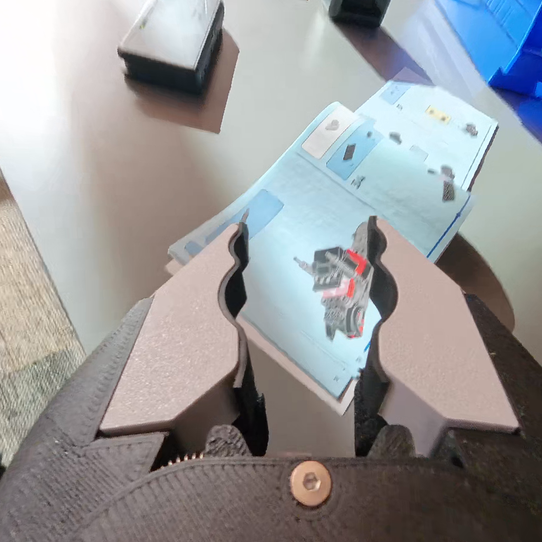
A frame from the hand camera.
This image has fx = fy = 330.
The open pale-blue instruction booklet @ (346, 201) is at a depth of 21.9 centimetres.
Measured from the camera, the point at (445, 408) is 6.2 centimetres away.
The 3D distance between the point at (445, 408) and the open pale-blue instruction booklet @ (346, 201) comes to 17.5 centimetres.
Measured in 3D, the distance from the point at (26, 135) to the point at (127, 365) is 21.4 centimetres.
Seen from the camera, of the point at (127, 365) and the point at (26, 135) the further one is the point at (26, 135).
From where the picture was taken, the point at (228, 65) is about 30.1 centimetres away.
